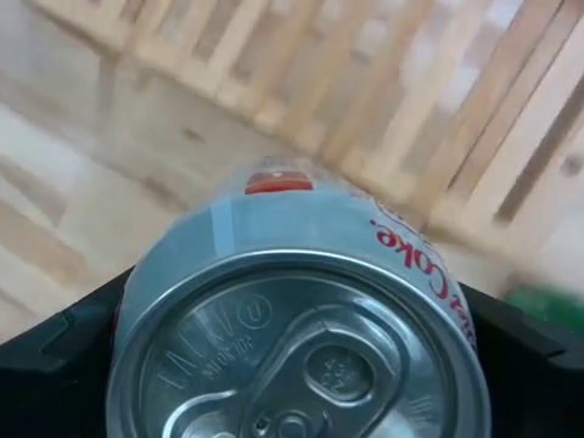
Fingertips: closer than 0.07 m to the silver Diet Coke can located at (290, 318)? Yes.
